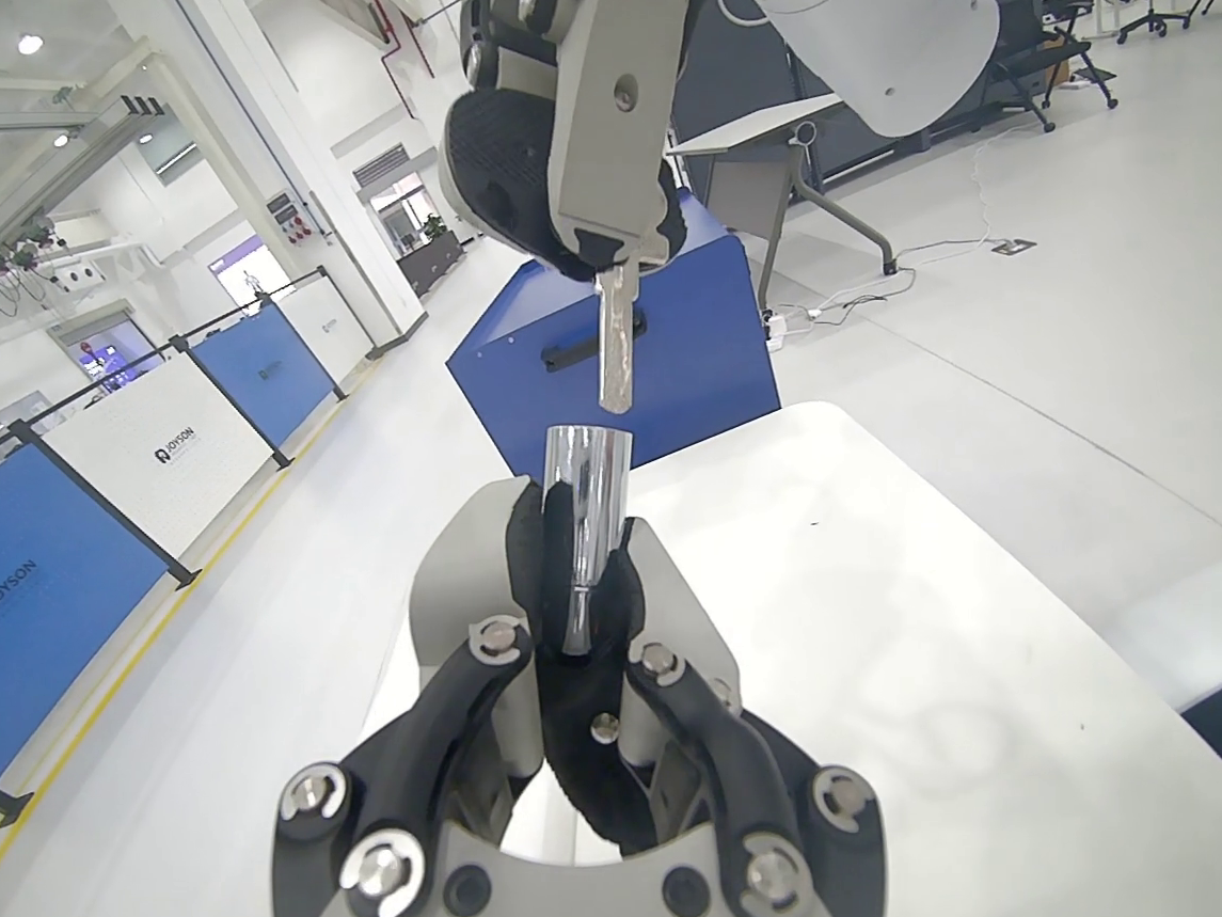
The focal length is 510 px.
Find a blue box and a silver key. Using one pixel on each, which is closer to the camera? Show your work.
Blue box: at (701, 360), depth ≈ 66.4 cm
Silver key: at (616, 286), depth ≈ 11.6 cm
Comparison: 11.6 < 66.4
Closer to the camera: silver key
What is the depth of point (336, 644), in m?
1.81
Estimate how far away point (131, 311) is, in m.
4.95
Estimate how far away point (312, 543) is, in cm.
258.9
